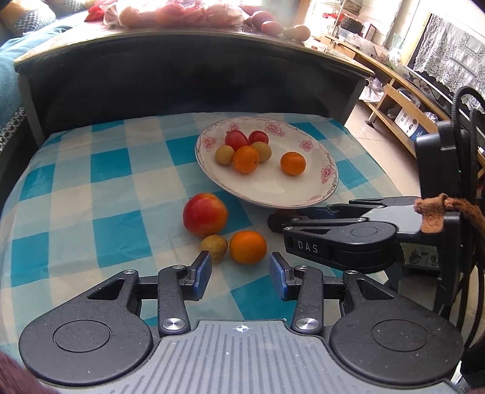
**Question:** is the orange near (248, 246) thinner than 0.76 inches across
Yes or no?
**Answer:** No

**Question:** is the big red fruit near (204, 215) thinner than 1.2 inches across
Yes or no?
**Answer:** No

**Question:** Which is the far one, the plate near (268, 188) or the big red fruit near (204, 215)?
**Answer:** The plate

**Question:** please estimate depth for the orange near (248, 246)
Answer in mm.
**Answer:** About 198 millimetres

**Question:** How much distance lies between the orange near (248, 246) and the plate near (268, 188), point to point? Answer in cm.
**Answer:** About 10.0 centimetres

